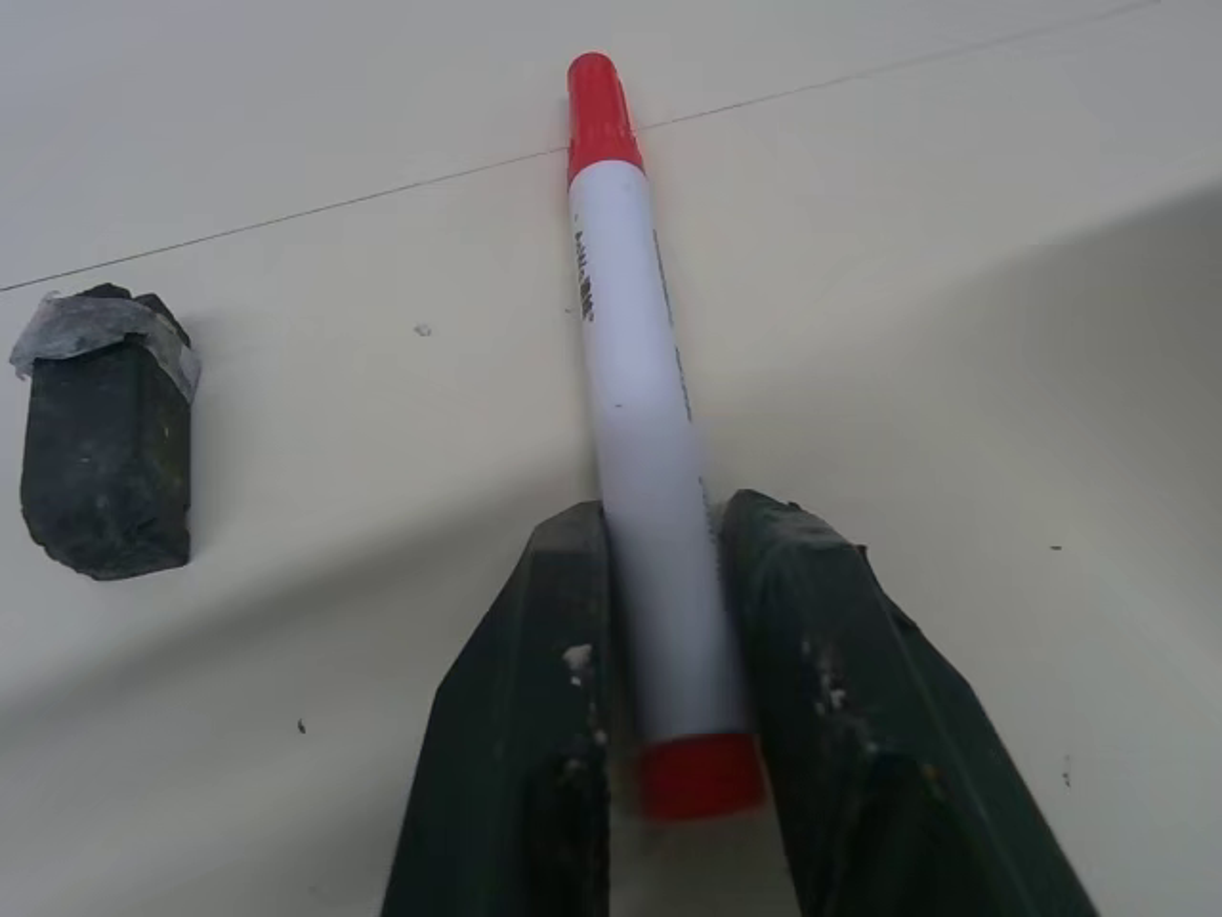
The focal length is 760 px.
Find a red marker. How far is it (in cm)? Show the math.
Pixel: (640, 423)
Endpoints: (595, 442), (693, 429)
Size in pixels = sqrt((693 - 595)^2 + (442 - 429)^2) = 99 px
Physical size ≈ 1.4 cm
Distance = focal length * physical size / size in pixels = 760 * 1.4 / 99 = 10.7 cm
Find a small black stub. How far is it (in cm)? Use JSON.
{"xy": [105, 461], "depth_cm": 9.2}
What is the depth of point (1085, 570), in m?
0.102
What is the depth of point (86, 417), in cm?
9.4
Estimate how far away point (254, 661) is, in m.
0.093
